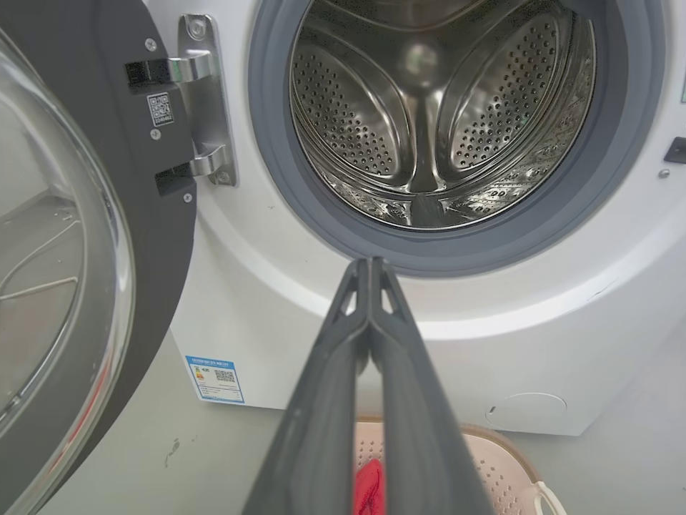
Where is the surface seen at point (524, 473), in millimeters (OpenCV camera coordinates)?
(207, 247, 385)

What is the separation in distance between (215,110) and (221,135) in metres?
0.022

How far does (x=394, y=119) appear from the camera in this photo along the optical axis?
0.667 meters

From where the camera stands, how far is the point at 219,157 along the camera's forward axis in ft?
1.075

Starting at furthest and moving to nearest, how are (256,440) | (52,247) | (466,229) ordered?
1. (256,440)
2. (466,229)
3. (52,247)

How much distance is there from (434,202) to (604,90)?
1.392 feet

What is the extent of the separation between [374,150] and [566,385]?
1.731 ft

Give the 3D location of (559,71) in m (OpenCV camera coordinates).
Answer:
(0.390, -0.336, 0.589)

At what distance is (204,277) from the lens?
1.351ft

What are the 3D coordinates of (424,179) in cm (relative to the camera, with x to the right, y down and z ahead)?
(17.2, -16.4, 73.2)

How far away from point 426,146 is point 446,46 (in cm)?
17.9

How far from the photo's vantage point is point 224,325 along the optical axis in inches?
18.00

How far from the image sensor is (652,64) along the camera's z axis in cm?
23.9

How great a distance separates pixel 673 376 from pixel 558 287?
532 mm

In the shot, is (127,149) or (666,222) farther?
(666,222)

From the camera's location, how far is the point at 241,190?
0.362 metres

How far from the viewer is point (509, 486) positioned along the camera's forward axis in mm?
404

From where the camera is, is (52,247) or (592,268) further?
(592,268)

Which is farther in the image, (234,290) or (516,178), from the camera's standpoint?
(516,178)

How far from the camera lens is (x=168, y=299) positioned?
0.319 metres

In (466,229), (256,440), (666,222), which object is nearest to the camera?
(666,222)

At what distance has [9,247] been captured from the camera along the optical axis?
0.675 ft

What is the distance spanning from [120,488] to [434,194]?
2.327ft
